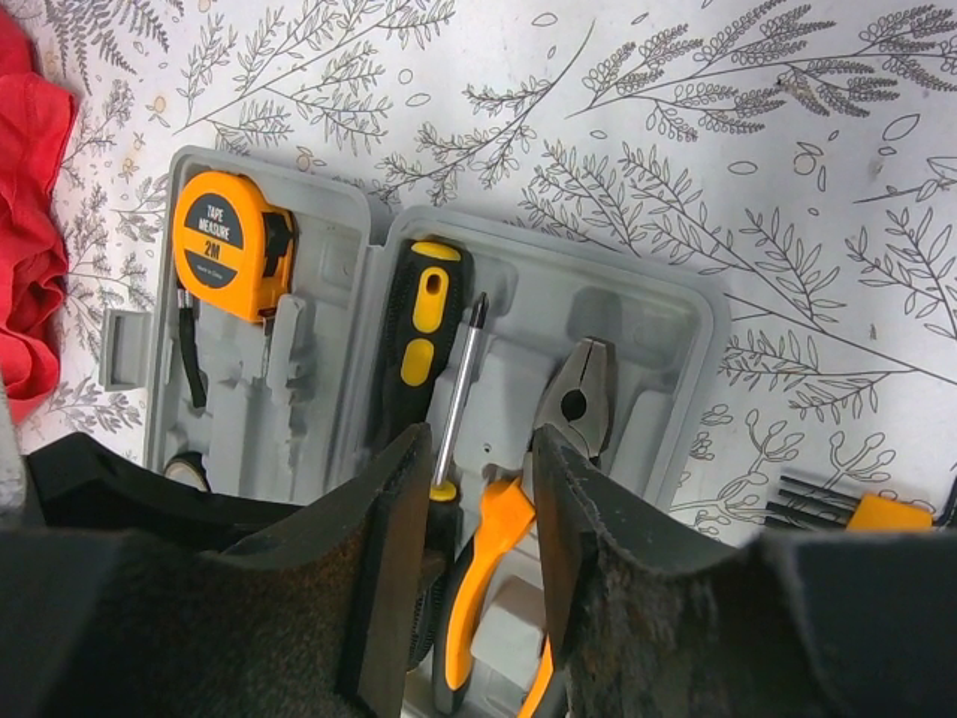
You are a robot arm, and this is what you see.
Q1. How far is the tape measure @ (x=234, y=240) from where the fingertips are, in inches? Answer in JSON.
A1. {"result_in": 6.2}

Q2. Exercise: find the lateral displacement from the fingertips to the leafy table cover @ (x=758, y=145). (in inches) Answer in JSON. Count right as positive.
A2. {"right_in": 3.2}

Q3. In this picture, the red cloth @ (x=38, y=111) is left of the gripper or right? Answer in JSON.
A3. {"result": "left"}

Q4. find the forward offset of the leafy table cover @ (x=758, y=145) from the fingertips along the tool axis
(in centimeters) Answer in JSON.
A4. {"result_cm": 7.8}

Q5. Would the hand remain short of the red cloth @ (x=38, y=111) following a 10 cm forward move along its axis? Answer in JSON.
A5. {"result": true}

